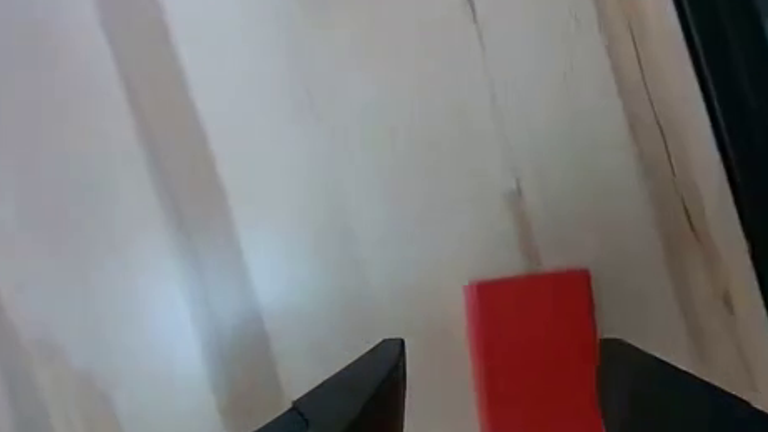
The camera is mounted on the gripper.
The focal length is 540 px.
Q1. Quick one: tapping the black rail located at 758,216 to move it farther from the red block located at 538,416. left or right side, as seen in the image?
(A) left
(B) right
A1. (A) left

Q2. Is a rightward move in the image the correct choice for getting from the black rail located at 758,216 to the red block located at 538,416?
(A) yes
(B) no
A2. (B) no

